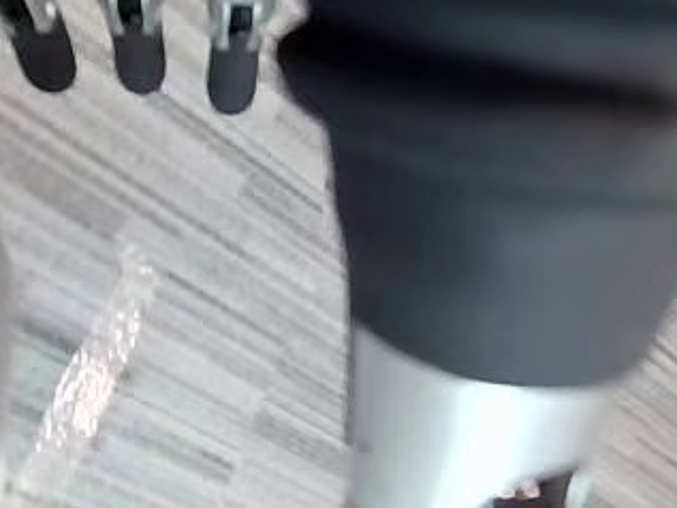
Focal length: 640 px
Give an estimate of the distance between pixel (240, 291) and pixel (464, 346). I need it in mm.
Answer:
602 mm
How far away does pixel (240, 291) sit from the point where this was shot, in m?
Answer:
0.655 m
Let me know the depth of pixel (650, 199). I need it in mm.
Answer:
54 mm
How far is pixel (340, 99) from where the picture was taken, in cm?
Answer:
5.2 cm
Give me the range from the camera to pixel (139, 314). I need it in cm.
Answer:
58.4 cm
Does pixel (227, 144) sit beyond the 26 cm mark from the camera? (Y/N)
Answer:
Y
